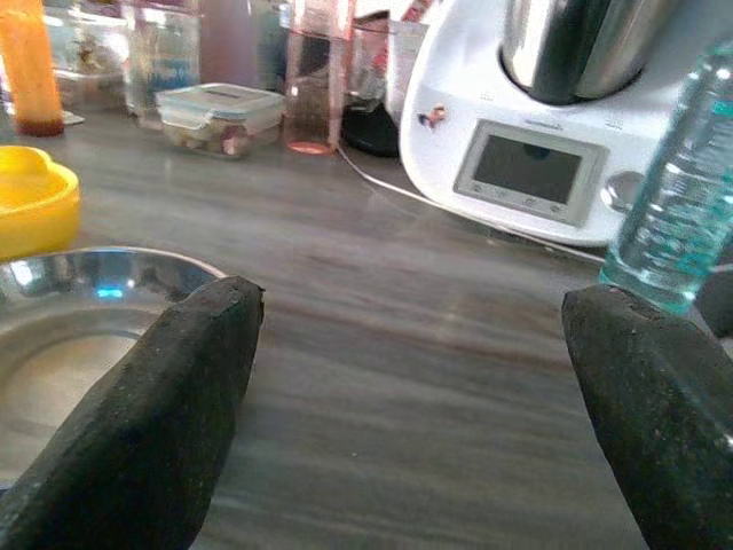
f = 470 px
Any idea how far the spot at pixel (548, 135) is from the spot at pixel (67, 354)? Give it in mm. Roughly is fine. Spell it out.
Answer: Four hundred thirty-four millimetres
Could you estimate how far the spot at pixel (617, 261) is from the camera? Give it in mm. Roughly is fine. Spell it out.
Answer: Three hundred seventy millimetres
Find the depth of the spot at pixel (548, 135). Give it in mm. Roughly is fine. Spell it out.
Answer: Four hundred fifty-eight millimetres
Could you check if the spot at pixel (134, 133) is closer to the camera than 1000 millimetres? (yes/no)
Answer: Yes
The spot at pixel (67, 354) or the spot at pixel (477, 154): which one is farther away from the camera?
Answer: The spot at pixel (477, 154)
